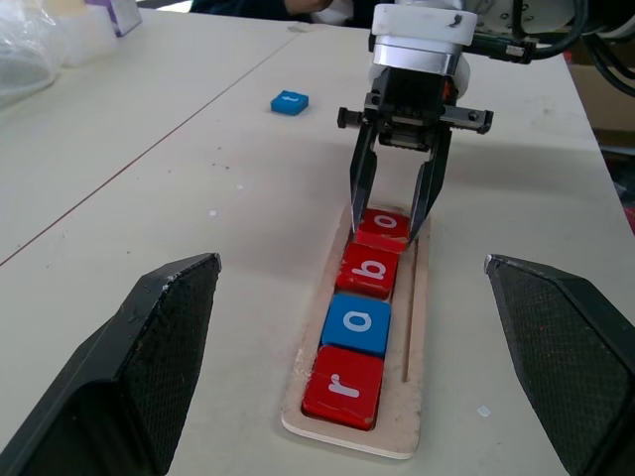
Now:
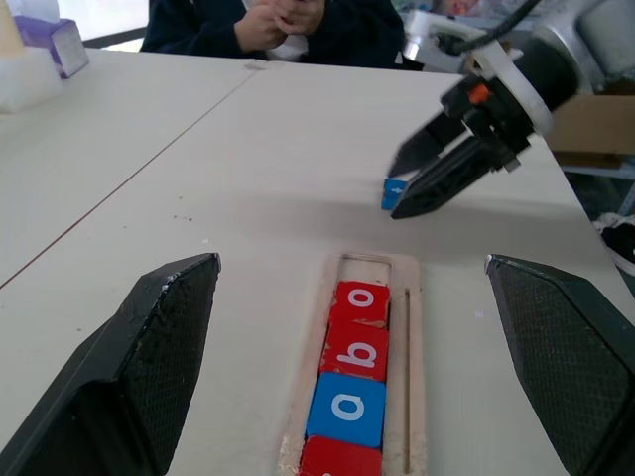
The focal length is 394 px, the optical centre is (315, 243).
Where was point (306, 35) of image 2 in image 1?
[351, 0]
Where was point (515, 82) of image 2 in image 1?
moved
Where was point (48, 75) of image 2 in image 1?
[105, 33]
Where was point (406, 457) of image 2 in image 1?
[404, 370]
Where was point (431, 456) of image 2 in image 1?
[427, 372]
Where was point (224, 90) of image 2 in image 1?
[267, 51]
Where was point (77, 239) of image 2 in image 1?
[131, 177]
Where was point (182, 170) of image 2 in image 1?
[224, 122]
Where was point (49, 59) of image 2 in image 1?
[106, 17]
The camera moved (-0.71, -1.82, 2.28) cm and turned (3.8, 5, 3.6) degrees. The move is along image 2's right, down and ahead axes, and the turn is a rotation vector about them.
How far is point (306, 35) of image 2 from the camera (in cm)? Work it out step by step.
In image 1: (351, 0)
Lens distortion: small
Corrected for the turn = (351, 0) rotated by (-3.8, -5, -3.6) degrees = (302, 35)
Disparity in x = 302 - 306 = -4 px, too small to triangulate
Depth by eye ≈ 76.7 cm
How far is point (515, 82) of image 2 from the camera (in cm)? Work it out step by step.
In image 1: it moved, so can't triangulate
Depth by eye ≈ 22.4 cm
